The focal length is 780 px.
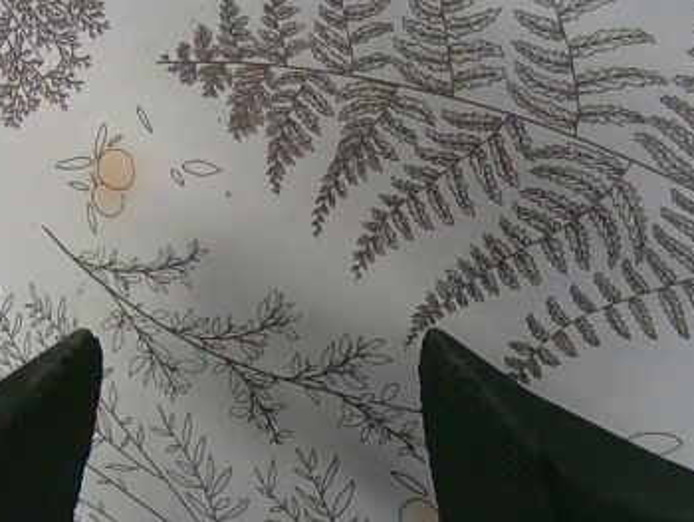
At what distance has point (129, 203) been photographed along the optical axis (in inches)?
7.08

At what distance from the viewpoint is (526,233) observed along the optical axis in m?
0.160

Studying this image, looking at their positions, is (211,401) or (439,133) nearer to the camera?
(439,133)

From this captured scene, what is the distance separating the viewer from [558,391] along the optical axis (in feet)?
0.536

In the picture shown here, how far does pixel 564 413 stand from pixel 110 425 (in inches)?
4.85

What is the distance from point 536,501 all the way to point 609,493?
0.013m

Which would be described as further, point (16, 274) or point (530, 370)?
point (16, 274)

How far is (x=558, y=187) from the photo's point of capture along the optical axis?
0.516 ft

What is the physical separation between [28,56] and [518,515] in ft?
0.499

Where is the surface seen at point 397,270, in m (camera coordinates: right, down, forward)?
(0.010, 0.002, 0.167)

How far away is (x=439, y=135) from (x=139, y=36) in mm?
72

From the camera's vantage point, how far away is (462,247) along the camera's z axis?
6.43 inches

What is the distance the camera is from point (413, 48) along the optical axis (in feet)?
0.524

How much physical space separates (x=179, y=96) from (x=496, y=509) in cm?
11.4

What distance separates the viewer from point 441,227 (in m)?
0.164

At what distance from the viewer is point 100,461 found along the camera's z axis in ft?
0.630

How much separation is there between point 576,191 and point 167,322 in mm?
95

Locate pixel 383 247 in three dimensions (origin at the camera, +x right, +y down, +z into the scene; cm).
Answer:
(0.8, -0.3, 16.7)

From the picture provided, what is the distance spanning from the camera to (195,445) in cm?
18.5

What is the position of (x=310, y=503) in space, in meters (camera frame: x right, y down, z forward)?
(-0.009, 0.055, 0.180)
